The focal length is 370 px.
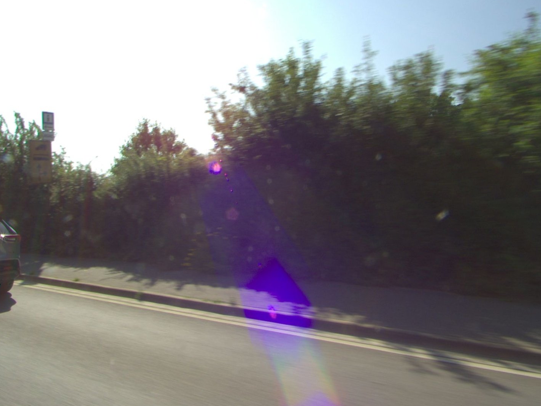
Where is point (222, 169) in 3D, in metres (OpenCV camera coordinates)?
(-1.23, -0.83, 9.56)

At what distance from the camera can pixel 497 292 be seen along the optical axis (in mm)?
6520

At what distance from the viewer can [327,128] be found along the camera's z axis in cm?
844

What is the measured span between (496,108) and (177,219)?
7.47 m

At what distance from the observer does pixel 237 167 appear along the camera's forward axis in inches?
352

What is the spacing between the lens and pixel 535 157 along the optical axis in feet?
21.4

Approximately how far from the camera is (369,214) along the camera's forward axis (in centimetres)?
781

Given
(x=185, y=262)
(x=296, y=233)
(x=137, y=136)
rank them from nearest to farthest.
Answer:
(x=296, y=233) → (x=185, y=262) → (x=137, y=136)

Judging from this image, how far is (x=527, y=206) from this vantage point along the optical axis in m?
6.71

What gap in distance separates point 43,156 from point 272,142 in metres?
9.12

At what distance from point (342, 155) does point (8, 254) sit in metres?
6.42

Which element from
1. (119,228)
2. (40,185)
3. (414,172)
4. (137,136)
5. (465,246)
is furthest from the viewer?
(137,136)

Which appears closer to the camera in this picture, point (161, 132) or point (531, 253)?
point (531, 253)

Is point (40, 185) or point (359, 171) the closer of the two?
point (359, 171)

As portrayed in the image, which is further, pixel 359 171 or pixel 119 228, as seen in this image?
pixel 119 228

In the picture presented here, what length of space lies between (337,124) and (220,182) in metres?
3.15

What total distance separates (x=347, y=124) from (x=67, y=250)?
9.51 meters

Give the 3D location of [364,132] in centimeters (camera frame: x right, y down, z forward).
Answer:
(190, -137, 786)

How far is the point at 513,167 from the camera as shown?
7038 mm

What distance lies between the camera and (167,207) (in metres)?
10.2

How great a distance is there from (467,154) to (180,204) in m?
6.57

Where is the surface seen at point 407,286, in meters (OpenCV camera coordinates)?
(2.54, 1.50, 7.16)

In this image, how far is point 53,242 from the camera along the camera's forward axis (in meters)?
12.4
